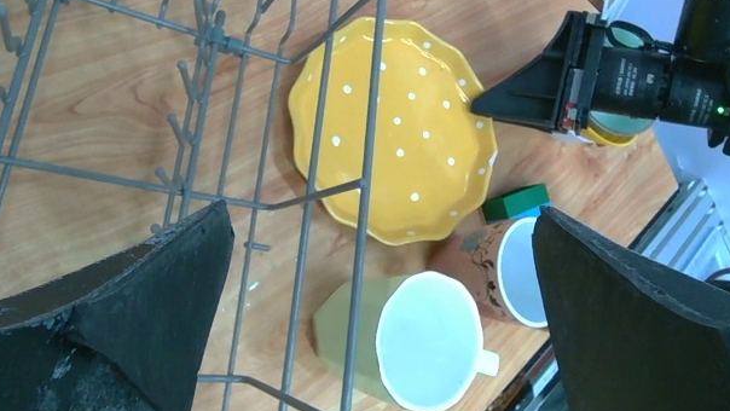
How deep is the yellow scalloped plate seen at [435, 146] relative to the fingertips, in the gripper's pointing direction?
Around 22.7 centimetres.
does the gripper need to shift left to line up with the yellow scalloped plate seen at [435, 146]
No.
